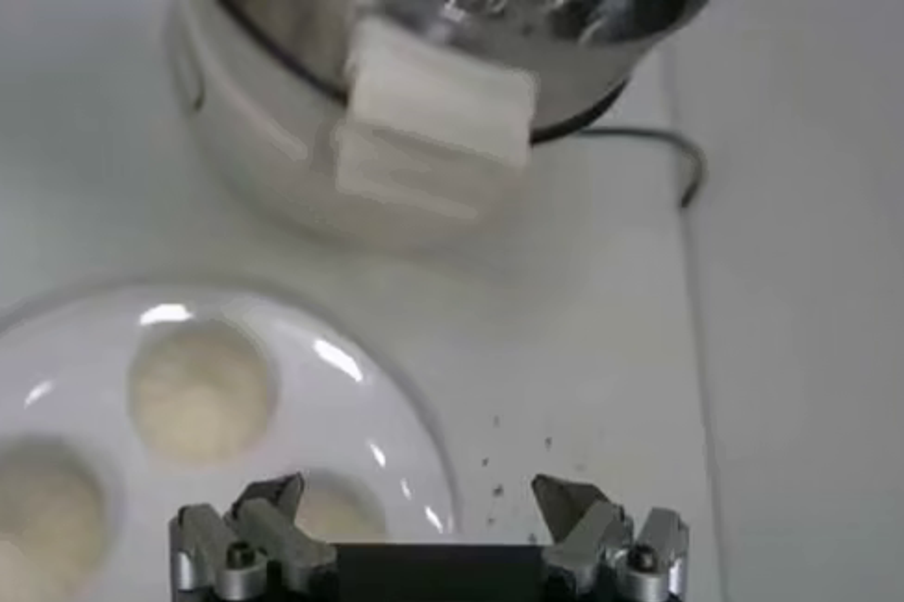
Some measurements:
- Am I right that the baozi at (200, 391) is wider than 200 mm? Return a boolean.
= false
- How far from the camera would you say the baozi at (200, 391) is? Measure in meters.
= 0.364
